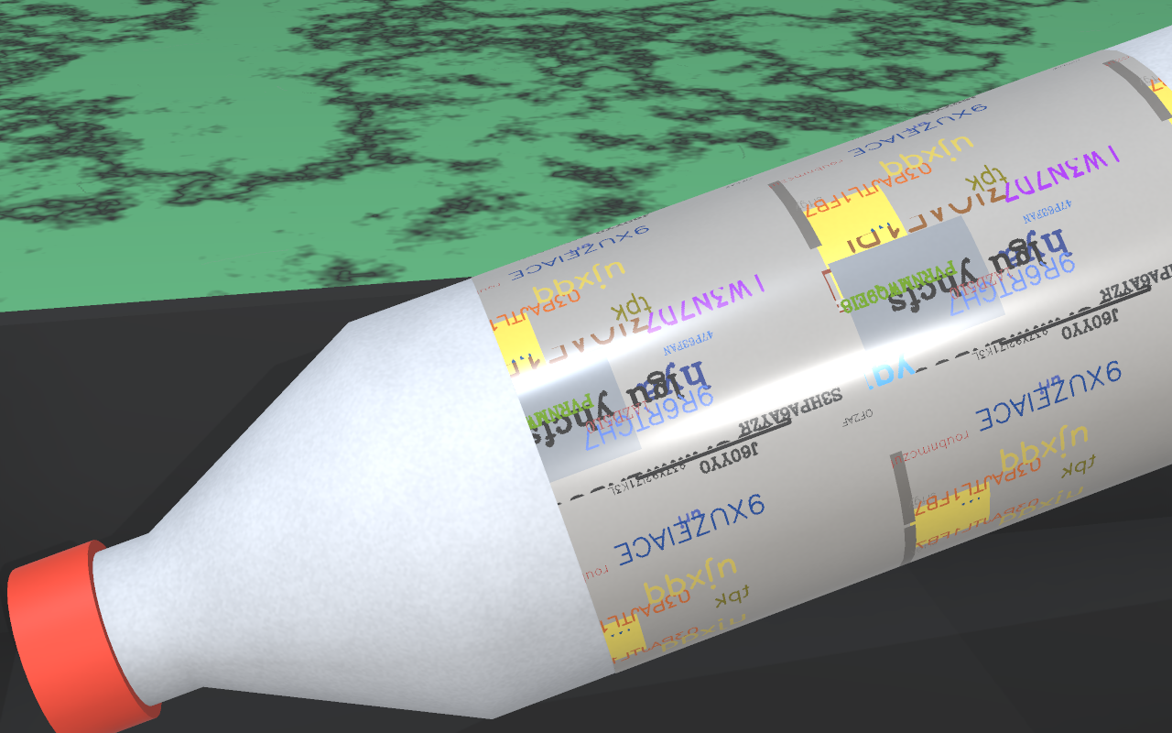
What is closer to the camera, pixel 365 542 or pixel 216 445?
pixel 365 542

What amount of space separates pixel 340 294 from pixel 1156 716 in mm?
189

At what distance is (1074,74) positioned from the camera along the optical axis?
0.292 m

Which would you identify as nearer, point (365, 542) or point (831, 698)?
point (365, 542)

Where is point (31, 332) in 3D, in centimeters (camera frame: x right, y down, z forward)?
(-11.5, -0.7, 38.6)

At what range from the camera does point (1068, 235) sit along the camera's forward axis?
0.893ft

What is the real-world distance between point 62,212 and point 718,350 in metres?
0.493

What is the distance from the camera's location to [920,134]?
11.37 inches

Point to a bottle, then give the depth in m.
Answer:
[666, 424], 0.267 m

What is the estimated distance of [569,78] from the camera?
2.914 ft

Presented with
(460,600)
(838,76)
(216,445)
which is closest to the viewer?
(460,600)

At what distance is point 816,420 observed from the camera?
0.882ft

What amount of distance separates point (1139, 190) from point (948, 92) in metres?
0.588

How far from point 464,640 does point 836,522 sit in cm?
5.8

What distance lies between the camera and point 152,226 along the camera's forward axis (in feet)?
2.257

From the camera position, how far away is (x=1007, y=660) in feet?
1.283

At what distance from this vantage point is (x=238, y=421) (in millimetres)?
401

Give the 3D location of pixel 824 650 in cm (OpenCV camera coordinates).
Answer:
(5.1, 6.1, 39.6)
